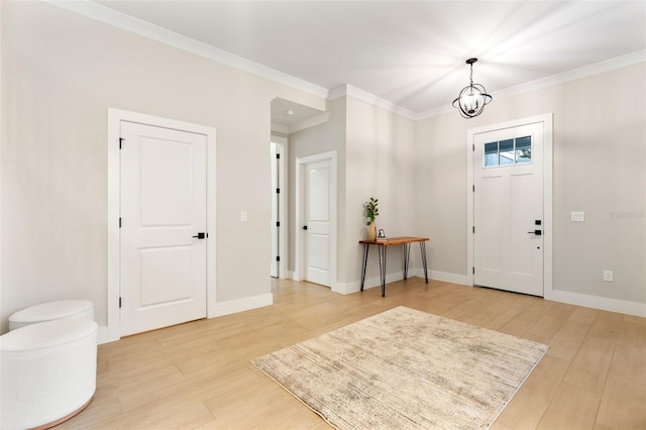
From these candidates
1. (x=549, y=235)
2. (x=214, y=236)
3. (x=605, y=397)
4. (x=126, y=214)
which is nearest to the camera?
(x=605, y=397)

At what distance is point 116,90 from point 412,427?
359cm

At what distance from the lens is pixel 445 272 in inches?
210

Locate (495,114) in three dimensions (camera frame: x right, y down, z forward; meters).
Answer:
(2.68, -1.57, 4.72)

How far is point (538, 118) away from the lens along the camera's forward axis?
427 cm

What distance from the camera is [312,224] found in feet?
17.1

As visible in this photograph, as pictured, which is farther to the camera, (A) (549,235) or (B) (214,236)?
(A) (549,235)

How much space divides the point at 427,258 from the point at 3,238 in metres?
5.54

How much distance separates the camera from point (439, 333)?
9.84ft

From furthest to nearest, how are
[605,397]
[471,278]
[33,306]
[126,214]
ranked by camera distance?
[471,278] > [126,214] > [33,306] > [605,397]

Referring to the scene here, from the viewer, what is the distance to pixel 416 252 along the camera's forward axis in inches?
226

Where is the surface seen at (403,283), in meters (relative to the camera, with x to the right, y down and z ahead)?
(1.38, 1.17, 5.21)

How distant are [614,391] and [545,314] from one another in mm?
1717

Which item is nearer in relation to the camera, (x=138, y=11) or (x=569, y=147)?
(x=138, y=11)

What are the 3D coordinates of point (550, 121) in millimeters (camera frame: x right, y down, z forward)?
(3132, -1285, 4168)

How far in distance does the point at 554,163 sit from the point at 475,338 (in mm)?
2844

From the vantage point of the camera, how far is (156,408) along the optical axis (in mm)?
1864

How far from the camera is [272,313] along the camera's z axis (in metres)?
3.64

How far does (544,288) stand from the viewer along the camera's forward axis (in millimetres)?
4234

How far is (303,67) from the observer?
12.7 ft

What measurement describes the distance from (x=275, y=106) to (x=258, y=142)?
2.89 feet

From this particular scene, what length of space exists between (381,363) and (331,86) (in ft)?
12.3

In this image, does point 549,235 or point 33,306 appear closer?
point 33,306
